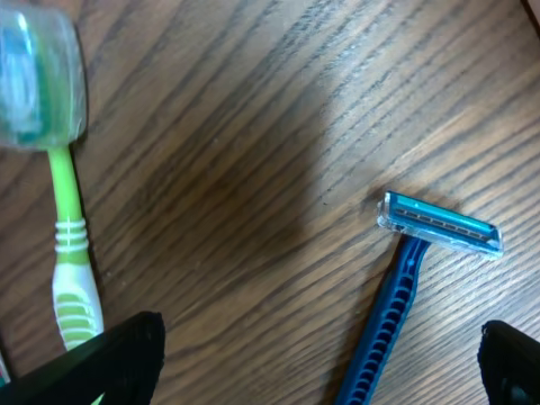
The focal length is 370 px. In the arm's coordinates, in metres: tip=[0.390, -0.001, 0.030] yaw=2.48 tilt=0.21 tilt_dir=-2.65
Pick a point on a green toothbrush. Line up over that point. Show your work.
Green toothbrush: pixel (28, 74)
Where the gripper would land: (309, 267)
Gap right in the image ≈ -0.070 m
Gap up in the image ≈ 0.064 m
Image right, in the arm's axes = (cos(yaw), sin(yaw)) = (cos(2.48), sin(2.48)) = (-0.789, 0.614)
Image up, in the arm's axes = (-sin(yaw), cos(yaw)) = (-0.614, -0.789)
Move = gap right * image right + gap up * image up = -0.070 * (-0.789, 0.614) + 0.064 * (-0.614, -0.789) = (0.016, -0.093) m
Target = tip + move = (0.390, -0.001) + (0.016, -0.093) = (0.406, -0.094) m
Distance to move = sqrt(0.016^2 + (-0.093)^2) = 0.094 m
Lined up before moving (within 0.02 m)? 0.094 >= 0.02, so no
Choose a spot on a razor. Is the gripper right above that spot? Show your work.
Razor: pixel (430, 224)
Where the gripper would land: (309, 267)
Gap right in the image ≈ 0.038 m
Gap up in the image ≈ 0.022 m
Image right, in the arm's axes = (cos(yaw), sin(yaw)) = (cos(2.48), sin(2.48)) = (-0.789, 0.614)
Image up, in the arm's axes = (-sin(yaw), cos(yaw)) = (-0.614, -0.789)
Move = gap right * image right + gap up * image up = 0.038 * (-0.789, 0.614) + 0.022 * (-0.614, -0.789) = (-0.043, 0.006) m
Target = tip + move = (0.390, -0.001) + (-0.043, 0.006) = (0.347, 0.005) m
Distance to move = sqrt((-0.043)^2 + 0.006^2) = 0.043 m
Lined up (within 0.02 m)? 0.043 >= 0.02, so no
